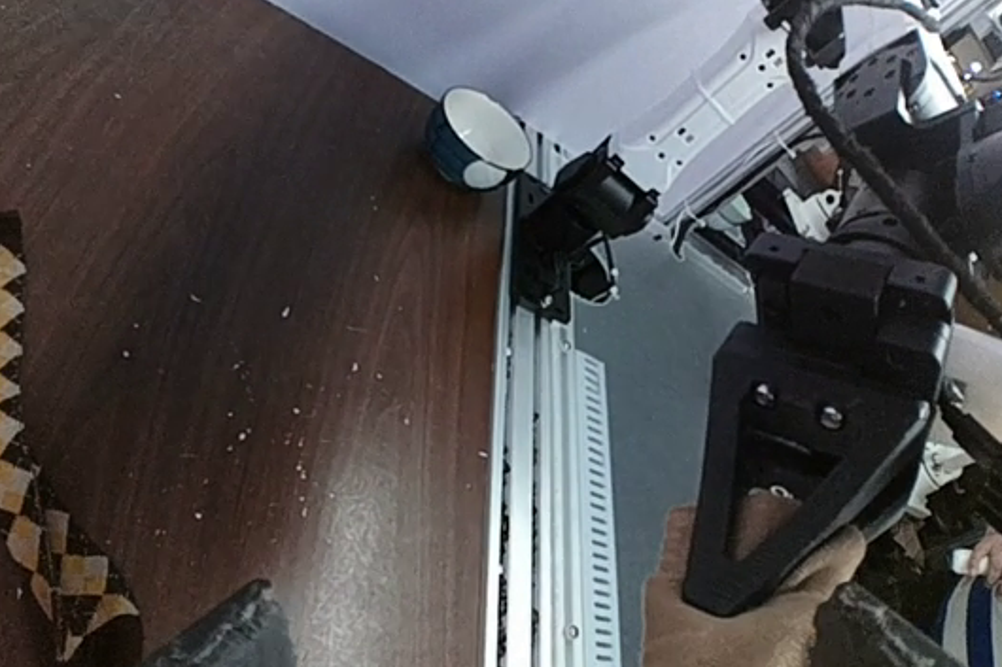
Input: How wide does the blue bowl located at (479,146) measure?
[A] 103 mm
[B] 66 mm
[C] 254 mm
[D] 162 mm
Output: A
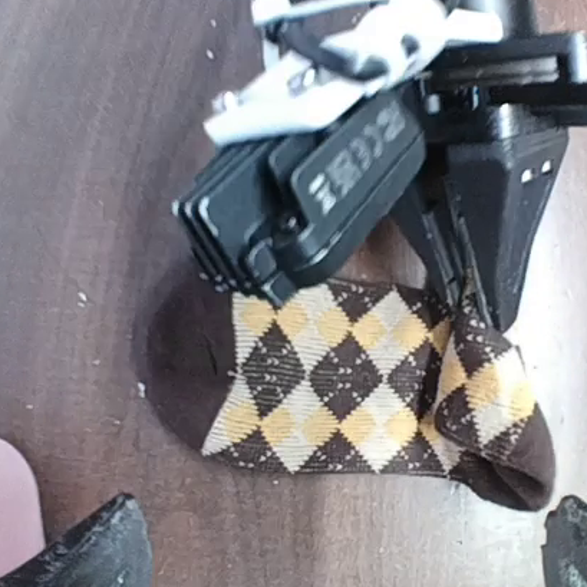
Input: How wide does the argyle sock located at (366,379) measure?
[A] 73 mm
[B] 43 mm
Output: A
